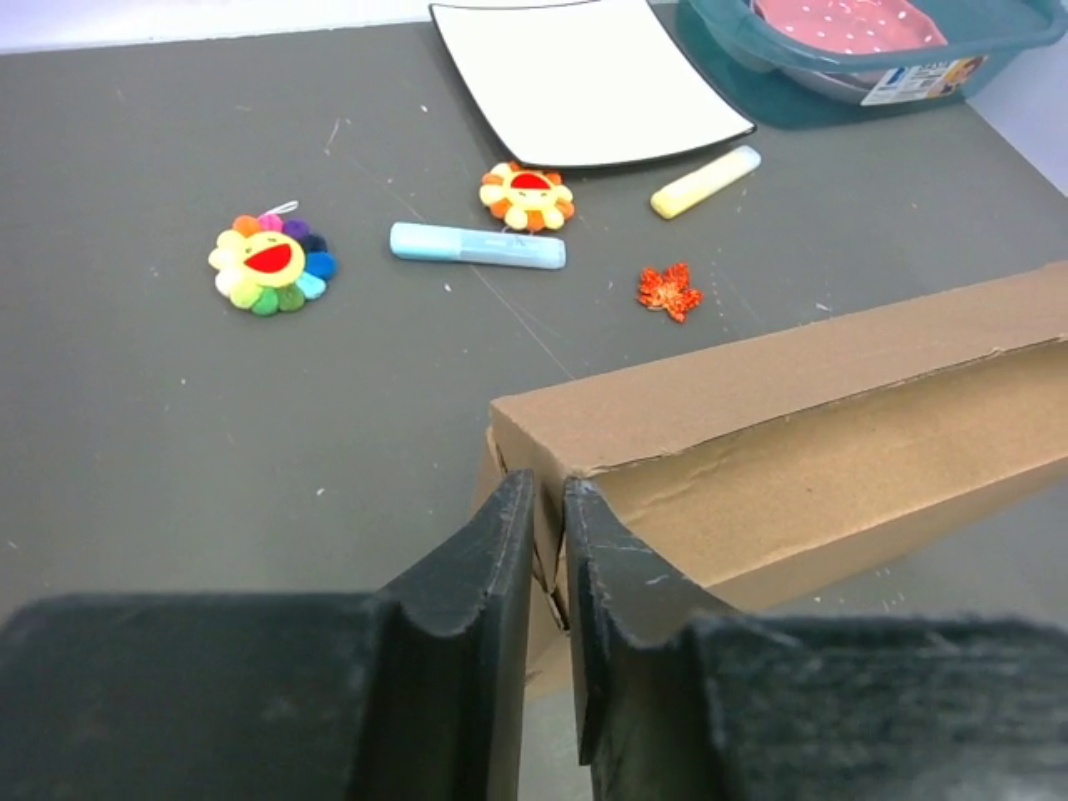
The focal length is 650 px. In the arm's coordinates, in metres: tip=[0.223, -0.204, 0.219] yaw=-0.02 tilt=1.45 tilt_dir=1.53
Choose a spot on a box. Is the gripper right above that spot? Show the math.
Box: at (788, 459)
Where the gripper would land: (479, 666)
Error right in the image ≈ 0.075 m
Error up in the image ≈ 0.023 m
Image right, in the arm's axes = (cos(yaw), sin(yaw)) = (cos(-0.02), sin(-0.02)) = (1.000, -0.020)
Image up, in the arm's axes = (-sin(yaw), cos(yaw)) = (0.020, 1.000)
Move = error right × image right + error up × image up = 0.075 × (1.000, -0.020) + 0.023 × (0.020, 1.000) = (0.075, 0.021) m
Goal = tip + move = (0.223, -0.204) + (0.075, 0.021) = (0.298, -0.183) m
Distance to move = √(0.075² + 0.021²) = 0.078 m
Lined up (within 0.02 m)? 0.078 ≥ 0.02, so no
